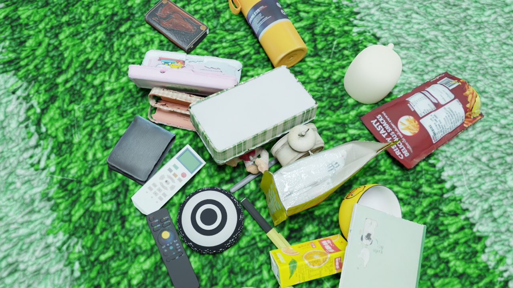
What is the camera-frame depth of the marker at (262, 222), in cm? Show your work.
Edges: (241, 200), (286, 247)
True span across the line of sight: about 11.8 cm
Apparent span = sqrt((286 - 241)^2 + (247 - 200)^2) = 65 px
Focal length: about 370 px
Distance from the camera = focal length * true span / apparent span = 370 * 11.8 / 65 = 67.2 cm
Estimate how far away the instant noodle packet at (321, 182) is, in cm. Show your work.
Edges: (268, 209), (399, 140)
True span across the line of sight: about 25.3 cm
Apparent span = sqrt((399 - 268)^2 + (209 - 140)^2) = 148 px
Distance from the camera = focal length * true span / apparent span = 370 * 25.3 / 148 = 63.2 cm
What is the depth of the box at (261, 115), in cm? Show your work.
Edges: (199, 137), (305, 87)
True span across the line of sight: about 20.3 cm
Apparent span = sqrt((305 - 199)^2 + (137 - 87)^2) = 117 px
Distance from the camera = focal length * true span / apparent span = 370 * 20.3 / 117 = 64.2 cm
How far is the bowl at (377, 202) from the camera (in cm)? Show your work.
Edges: (338, 221), (397, 198)
True span across the line of sight: about 11.2 cm
Apparent span = sqrt((397 - 338)^2 + (221 - 198)^2) = 63 px
Distance from the camera = focal length * true span / apparent span = 370 * 11.2 / 63 = 65.8 cm
